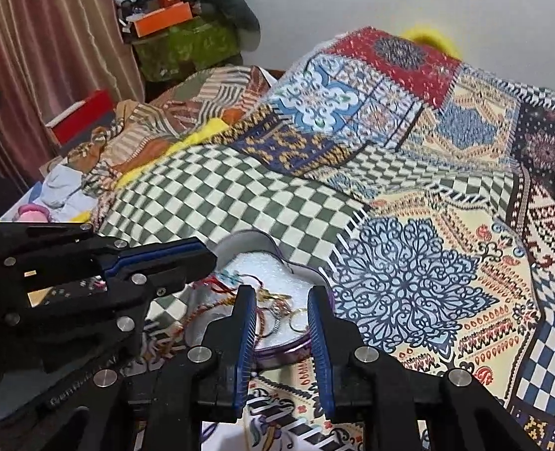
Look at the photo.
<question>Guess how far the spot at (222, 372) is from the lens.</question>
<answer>Roughly 7.5 centimetres from the viewpoint.</answer>
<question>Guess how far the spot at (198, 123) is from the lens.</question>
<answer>Roughly 88.3 centimetres from the viewpoint.</answer>
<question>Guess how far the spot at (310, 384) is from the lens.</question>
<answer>Roughly 16.3 centimetres from the viewpoint.</answer>
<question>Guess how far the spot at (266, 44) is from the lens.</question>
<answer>Roughly 147.7 centimetres from the viewpoint.</answer>
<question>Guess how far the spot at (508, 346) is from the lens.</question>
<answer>Roughly 14.9 centimetres from the viewpoint.</answer>
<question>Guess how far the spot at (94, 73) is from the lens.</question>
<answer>Roughly 137.3 centimetres from the viewpoint.</answer>
